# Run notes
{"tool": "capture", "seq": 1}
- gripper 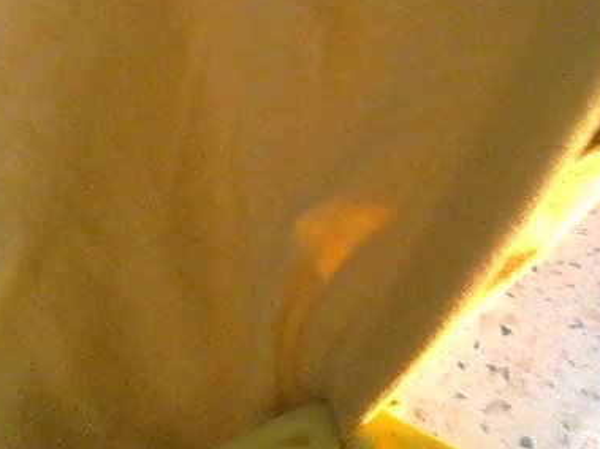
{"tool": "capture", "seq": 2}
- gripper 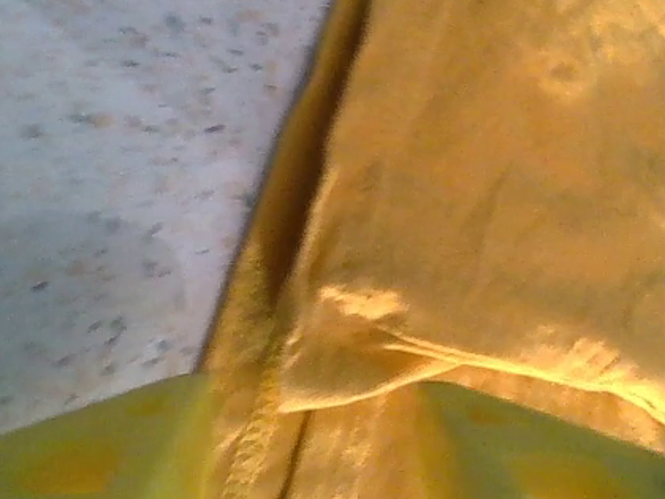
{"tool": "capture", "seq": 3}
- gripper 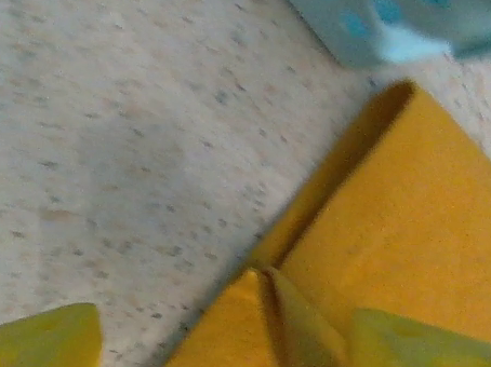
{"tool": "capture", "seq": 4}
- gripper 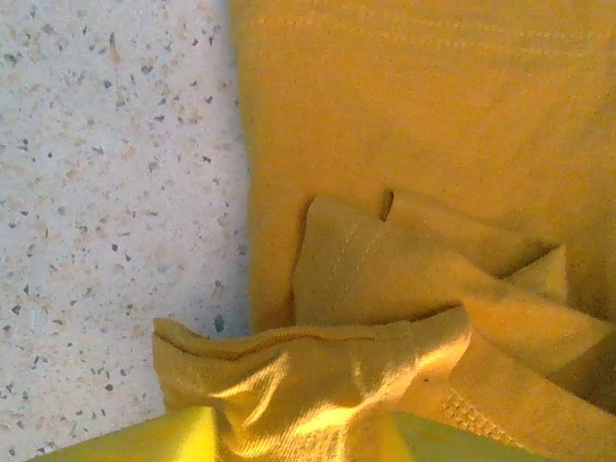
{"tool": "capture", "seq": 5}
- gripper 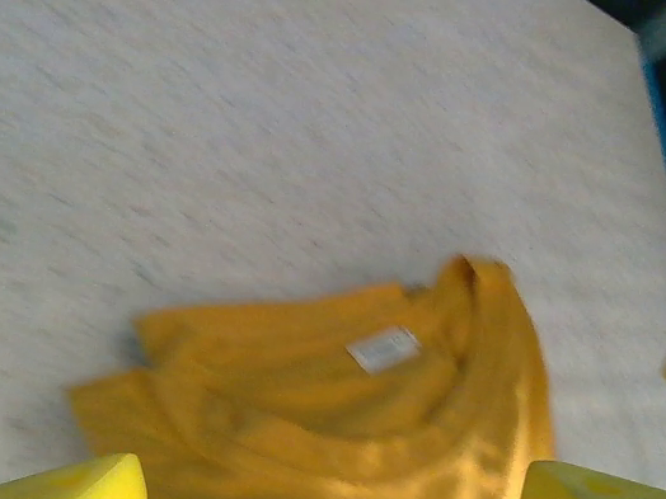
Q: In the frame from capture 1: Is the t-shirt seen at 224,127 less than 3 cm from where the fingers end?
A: no
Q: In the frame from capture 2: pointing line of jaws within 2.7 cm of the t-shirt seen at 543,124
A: no
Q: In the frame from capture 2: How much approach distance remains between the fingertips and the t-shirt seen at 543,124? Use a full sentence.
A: Counting only the direction the gripper points, the t-shirt seen at 543,124 is ahead of the jaw tips by 8.2 cm.
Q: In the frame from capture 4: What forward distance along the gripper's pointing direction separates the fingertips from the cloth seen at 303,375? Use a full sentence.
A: The approach depth from the fingertips to the cloth seen at 303,375 is about 2.0 cm.
